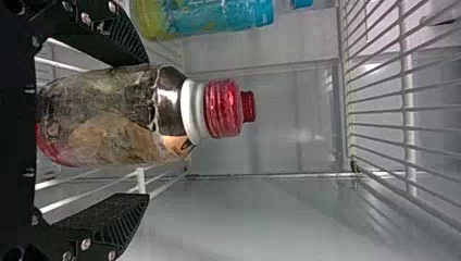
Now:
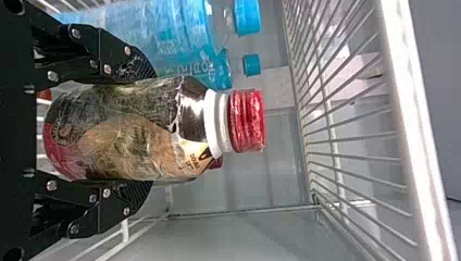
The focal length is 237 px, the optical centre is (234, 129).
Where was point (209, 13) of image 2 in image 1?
out of view
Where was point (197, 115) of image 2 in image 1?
moved
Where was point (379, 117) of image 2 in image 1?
[442, 76]
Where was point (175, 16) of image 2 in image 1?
out of view
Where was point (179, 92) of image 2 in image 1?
moved
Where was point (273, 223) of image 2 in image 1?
[308, 190]
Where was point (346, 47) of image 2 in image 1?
out of view
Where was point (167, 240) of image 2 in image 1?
[188, 201]
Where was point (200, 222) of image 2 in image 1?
[222, 184]
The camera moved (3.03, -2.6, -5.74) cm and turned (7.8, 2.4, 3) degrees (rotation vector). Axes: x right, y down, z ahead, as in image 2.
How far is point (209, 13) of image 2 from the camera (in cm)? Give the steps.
Match in image 1: out of view, so can't triangulate
Depth ≈ 20.0 cm
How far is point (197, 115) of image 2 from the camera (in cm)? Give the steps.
Match in image 1: it moved, so can't triangulate
Depth ≈ 13.1 cm
